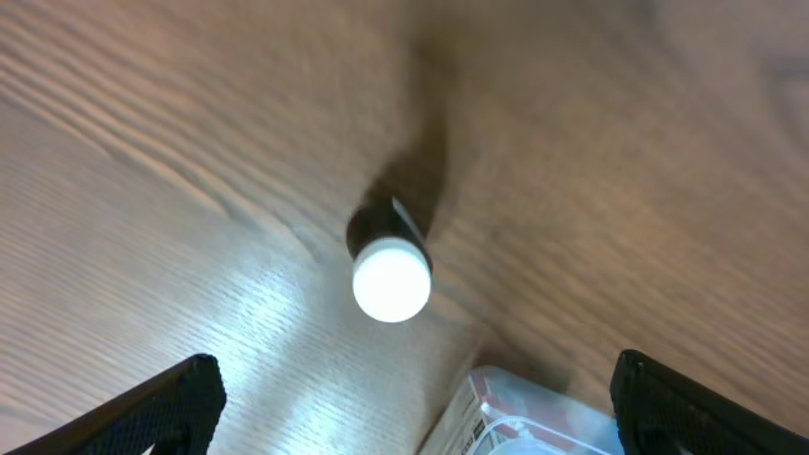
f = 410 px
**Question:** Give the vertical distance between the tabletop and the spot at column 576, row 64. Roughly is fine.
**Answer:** Its height is 0 mm.

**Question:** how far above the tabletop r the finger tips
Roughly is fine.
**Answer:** I'd estimate 173 mm.

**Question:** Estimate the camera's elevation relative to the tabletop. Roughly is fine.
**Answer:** The camera is at 261 mm.

